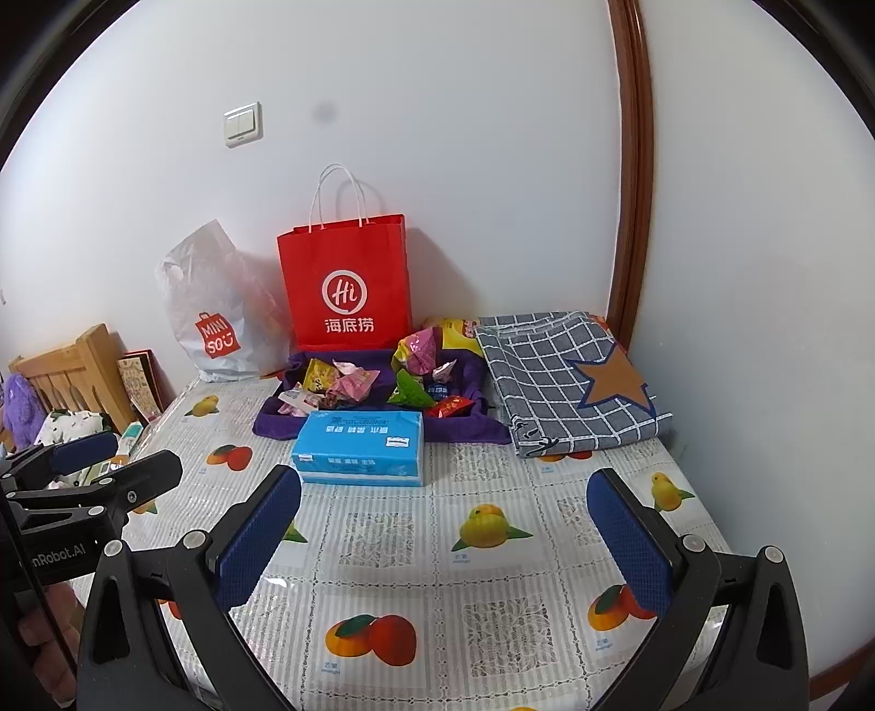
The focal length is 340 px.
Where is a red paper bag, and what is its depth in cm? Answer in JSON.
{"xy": [344, 272], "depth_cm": 54.9}
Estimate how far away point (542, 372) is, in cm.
55.9
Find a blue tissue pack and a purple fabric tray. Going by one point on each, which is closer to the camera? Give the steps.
Blue tissue pack: pixel (366, 448), depth ~ 37.1 cm
Purple fabric tray: pixel (469, 373), depth ~ 55.2 cm
Compare the depths: 37.1 < 55.2
Closer to the camera: blue tissue pack
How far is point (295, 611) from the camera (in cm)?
24.2
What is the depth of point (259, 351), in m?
0.58
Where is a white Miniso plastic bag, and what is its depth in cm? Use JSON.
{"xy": [226, 319], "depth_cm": 52.9}
